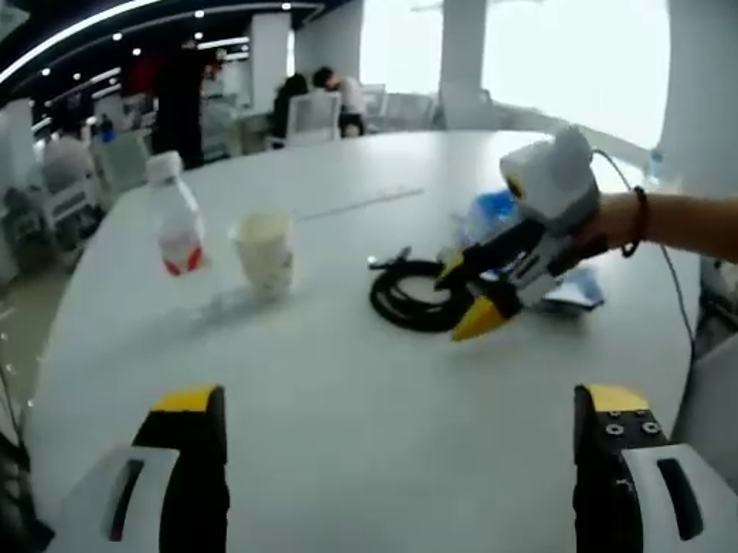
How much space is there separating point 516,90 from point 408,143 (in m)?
1.85

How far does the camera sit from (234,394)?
22.4cm

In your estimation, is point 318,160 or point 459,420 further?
point 318,160

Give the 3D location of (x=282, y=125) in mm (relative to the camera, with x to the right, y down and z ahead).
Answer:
(-691, -1148, 2047)

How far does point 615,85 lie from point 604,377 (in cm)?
228.7

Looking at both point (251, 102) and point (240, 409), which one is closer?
point (240, 409)

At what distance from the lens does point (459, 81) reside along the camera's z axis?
2425 mm

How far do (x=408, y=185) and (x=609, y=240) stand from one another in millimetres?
466

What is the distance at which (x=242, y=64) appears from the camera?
4.14 metres

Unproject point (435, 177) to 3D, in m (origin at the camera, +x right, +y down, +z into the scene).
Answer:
(0.155, -0.233, 0.671)

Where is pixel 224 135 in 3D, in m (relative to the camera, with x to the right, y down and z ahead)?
(-1.409, -1.307, 2.399)

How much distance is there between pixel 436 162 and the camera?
0.79 meters

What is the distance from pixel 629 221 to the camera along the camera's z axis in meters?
0.19

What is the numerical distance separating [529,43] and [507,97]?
56.5 centimetres

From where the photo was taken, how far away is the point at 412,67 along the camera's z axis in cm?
292.3

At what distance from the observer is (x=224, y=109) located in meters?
2.26

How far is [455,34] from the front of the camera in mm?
2195

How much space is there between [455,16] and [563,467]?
3.42 m

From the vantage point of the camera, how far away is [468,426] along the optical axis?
20.0 cm

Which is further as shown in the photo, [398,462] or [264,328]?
[264,328]

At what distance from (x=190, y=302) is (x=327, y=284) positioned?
17.3cm

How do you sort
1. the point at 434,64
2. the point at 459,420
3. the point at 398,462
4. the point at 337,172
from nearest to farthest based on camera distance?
the point at 398,462 → the point at 459,420 → the point at 337,172 → the point at 434,64

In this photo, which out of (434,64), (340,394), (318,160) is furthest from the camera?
(434,64)
